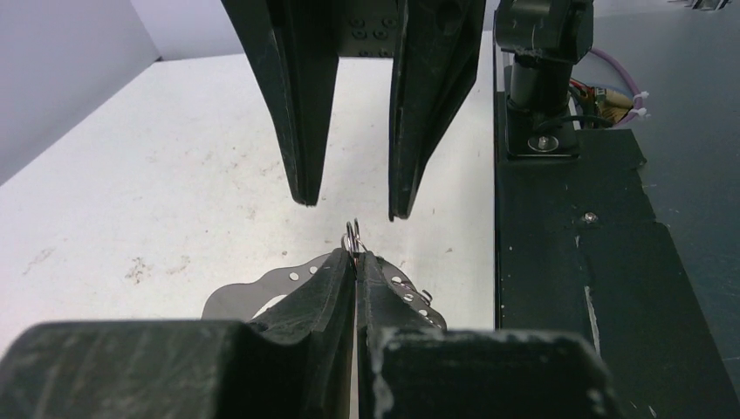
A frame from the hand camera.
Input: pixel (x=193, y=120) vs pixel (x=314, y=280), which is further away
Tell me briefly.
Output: It would be pixel (x=193, y=120).
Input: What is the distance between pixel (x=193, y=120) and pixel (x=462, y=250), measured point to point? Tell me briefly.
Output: It comes to 47.9 centimeters.
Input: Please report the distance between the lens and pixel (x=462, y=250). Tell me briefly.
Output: It's about 33.3 centimeters away.
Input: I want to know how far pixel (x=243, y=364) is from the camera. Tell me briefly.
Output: Maybe 3.7 centimeters.
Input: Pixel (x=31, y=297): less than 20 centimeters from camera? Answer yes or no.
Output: no
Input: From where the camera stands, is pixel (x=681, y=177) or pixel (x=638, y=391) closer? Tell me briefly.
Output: Pretty sure it's pixel (x=638, y=391).
